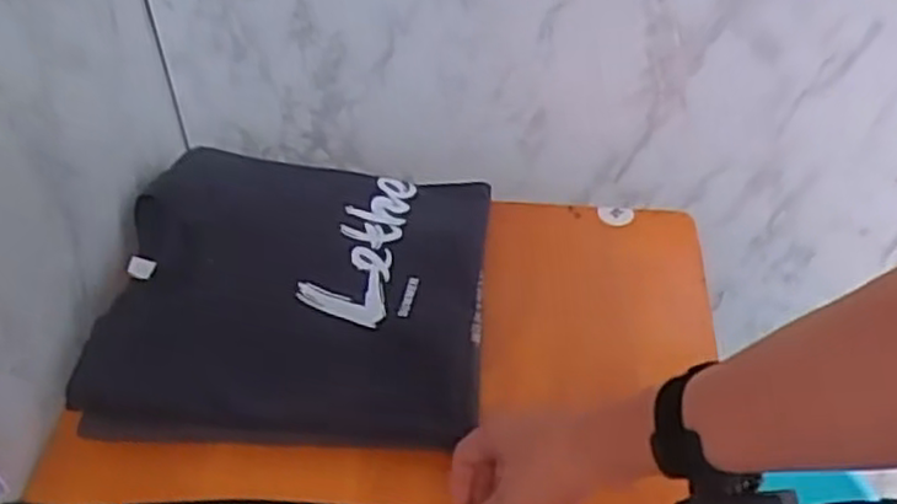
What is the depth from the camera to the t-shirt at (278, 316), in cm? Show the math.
Edge pixels: (65, 390), (477, 387)
Actual span across the line of sight ~ 39.4 cm
Apparent span = sqrt((477 - 65)**2 + (390 - 387)**2) = 412 px
Focal length ~ 870 px
Distance = focal length * actual span / apparent span = 870 * 39.4 / 412 = 83.2 cm
